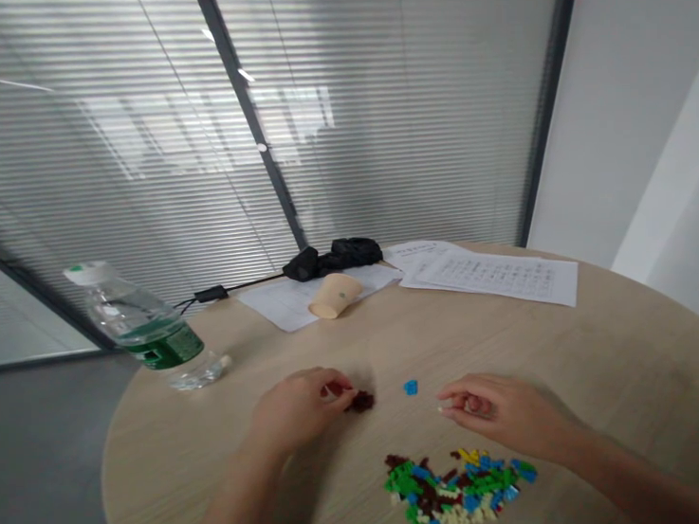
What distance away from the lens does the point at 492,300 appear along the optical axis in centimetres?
50.3

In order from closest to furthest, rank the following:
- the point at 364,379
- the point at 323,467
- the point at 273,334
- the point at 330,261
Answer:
the point at 323,467, the point at 364,379, the point at 273,334, the point at 330,261

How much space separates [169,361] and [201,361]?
4.07 inches

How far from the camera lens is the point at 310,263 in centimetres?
68.3

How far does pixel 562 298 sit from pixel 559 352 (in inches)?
6.61

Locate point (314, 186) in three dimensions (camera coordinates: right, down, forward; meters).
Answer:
(-0.224, -0.711, 2.380)

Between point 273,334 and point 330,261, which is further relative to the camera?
point 330,261

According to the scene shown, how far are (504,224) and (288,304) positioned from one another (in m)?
1.253

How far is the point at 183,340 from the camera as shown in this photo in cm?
38.2

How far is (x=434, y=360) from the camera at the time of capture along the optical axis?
38.4 cm

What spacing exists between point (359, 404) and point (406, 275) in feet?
1.223

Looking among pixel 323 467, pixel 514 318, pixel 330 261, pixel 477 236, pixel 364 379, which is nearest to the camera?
pixel 323 467

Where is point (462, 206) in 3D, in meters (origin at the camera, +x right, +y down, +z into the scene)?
(0.583, -0.378, 1.532)

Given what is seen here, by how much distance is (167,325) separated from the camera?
15.12 inches

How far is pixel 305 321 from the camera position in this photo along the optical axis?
536mm

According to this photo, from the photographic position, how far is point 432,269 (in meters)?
0.657

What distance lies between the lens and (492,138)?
1.319 metres

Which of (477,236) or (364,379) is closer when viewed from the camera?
(364,379)

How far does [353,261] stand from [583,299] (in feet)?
1.543

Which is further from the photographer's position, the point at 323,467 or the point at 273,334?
the point at 273,334

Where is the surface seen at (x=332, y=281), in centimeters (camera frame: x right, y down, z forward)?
(-2.7, 4.6, 54.4)

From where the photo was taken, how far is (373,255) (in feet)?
2.344

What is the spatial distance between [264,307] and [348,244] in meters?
0.254
